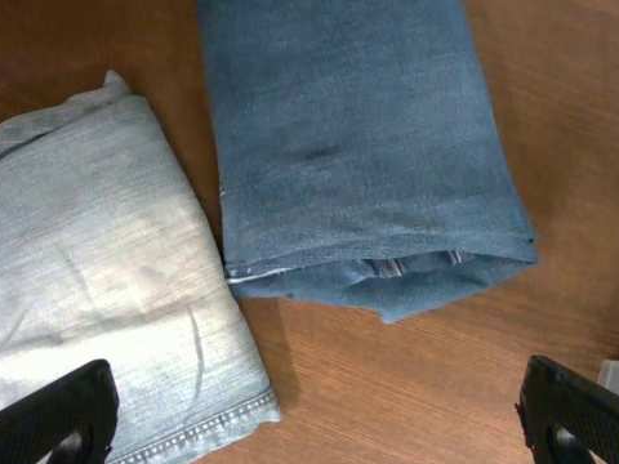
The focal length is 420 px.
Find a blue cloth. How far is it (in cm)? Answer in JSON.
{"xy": [377, 221], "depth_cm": 24.6}
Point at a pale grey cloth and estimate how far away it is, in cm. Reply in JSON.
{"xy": [90, 275], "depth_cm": 26.4}
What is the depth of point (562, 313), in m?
0.303
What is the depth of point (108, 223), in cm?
26.7
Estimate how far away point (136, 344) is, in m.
0.261
